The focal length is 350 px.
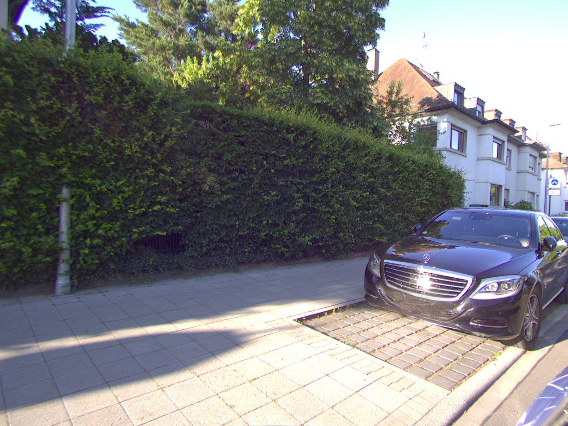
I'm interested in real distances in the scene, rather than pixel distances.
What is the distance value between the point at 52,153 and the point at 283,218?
408cm

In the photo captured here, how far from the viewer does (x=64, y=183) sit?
4.54m

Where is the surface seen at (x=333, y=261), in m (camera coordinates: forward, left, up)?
(8.25, -1.15, -1.09)

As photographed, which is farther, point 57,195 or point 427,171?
point 427,171

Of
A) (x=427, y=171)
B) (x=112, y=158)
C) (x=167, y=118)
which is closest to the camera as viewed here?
(x=112, y=158)

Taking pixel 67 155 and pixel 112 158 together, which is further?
pixel 112 158

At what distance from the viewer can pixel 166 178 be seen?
5.40 m

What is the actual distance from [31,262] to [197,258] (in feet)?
7.95

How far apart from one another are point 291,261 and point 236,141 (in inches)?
110

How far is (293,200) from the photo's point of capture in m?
7.19

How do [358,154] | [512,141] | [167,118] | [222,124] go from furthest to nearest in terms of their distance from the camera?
[512,141], [358,154], [222,124], [167,118]

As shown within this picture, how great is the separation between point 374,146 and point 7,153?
7.40m

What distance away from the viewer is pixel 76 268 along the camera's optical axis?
15.6 feet

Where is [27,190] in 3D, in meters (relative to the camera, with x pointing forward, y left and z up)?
(4.23, 3.14, 0.26)

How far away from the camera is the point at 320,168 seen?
758 centimetres

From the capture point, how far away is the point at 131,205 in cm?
510

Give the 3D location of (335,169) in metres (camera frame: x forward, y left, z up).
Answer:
(7.92, -1.15, 0.94)

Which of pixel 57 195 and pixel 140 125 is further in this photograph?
pixel 140 125

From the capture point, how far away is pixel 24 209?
437cm

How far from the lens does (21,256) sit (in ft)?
14.2

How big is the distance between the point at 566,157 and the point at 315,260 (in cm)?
5535

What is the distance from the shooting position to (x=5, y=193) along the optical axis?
13.1ft

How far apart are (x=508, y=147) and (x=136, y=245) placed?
2698 centimetres
